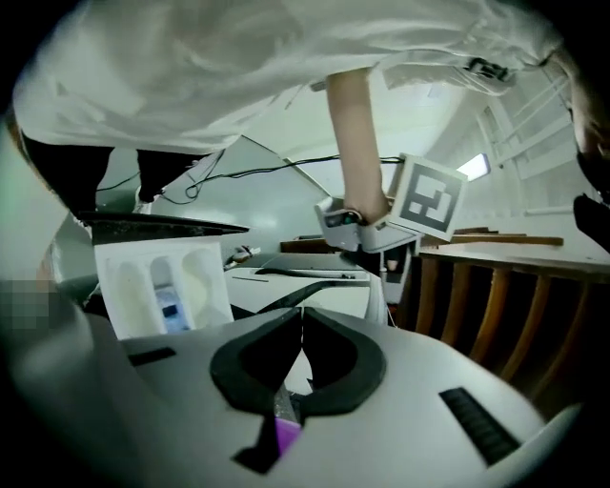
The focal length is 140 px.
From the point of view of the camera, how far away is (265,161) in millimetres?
1491

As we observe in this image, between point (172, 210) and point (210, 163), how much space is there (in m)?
0.47

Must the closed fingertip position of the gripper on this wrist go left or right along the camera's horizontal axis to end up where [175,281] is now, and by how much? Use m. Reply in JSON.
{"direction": "left", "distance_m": 0.155}

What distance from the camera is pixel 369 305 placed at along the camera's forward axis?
0.41 metres

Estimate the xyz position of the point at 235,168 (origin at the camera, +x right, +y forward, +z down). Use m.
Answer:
(-0.625, 1.157, -0.635)

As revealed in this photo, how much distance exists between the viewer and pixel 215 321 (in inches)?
7.30

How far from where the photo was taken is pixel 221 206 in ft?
3.42

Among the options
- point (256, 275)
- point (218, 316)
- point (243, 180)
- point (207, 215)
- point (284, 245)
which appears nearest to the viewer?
point (218, 316)

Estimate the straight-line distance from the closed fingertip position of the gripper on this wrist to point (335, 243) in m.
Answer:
0.10

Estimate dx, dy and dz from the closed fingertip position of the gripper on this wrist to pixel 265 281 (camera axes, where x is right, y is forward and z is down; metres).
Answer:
(-0.167, 0.499, 0.137)

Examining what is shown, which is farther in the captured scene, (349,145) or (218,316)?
(218,316)

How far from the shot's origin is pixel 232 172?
3.688 feet

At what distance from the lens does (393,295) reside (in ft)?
0.57

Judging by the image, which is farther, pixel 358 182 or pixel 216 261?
pixel 216 261

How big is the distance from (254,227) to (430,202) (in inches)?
53.77

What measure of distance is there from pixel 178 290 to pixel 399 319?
1.80 metres

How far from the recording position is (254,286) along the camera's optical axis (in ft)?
1.90

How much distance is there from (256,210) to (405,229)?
4.642 ft

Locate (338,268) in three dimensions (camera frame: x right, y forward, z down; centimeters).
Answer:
(15.3, 63.6, 13.6)

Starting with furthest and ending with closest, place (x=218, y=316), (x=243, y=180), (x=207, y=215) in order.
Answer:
(x=243, y=180)
(x=207, y=215)
(x=218, y=316)

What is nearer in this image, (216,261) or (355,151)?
(355,151)

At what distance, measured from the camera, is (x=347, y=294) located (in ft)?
1.54

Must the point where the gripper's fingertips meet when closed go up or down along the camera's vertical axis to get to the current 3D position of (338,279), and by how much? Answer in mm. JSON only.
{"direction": "down", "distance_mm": 113}

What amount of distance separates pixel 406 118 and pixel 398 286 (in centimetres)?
177.5

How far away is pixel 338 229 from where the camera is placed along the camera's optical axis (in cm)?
17.3

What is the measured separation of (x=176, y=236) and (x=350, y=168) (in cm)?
22.0

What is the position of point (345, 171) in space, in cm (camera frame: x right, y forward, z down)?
(4.9, 16.1, -8.1)
